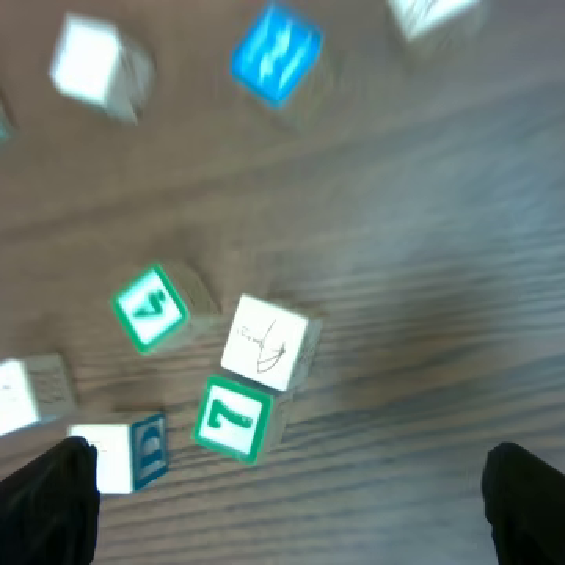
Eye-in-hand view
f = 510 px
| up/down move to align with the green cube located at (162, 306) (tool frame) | 2.8 cm down. |
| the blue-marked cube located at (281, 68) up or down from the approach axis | Up. |
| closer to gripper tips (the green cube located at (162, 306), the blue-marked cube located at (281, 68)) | The green cube. |
